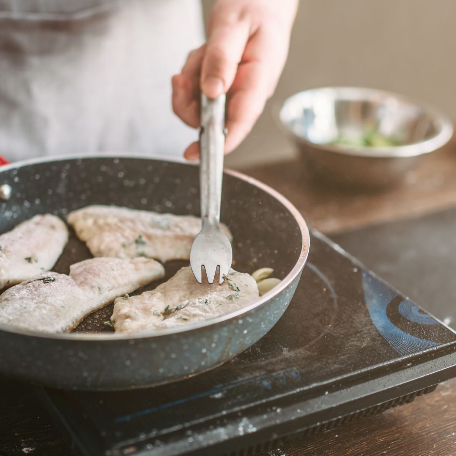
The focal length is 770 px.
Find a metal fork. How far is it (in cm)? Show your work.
Location: (211, 196)
Edge pixels: (209, 281), (213, 99)
Size in pixels = sqrt((213 - 209)**2 + (281 - 99)**2) = 182 px
Real size ~ 12.6 cm
Distance = focal length * real size / size in pixels = 770 * 12.6 / 182 = 53.3 cm
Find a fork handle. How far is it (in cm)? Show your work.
Location: (211, 157)
Edge pixels: (210, 223), (212, 99)
Size in pixels = sqrt((212 - 210)**2 + (223 - 99)**2) = 124 px
Real size ~ 8.5 cm
Distance = focal length * real size / size in pixels = 770 * 8.5 / 124 = 52.8 cm
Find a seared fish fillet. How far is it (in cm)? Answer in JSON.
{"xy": [72, 292], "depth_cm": 51.4}
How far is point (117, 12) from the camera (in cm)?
72.9
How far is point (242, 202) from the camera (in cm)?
60.0
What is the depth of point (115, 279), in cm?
53.7
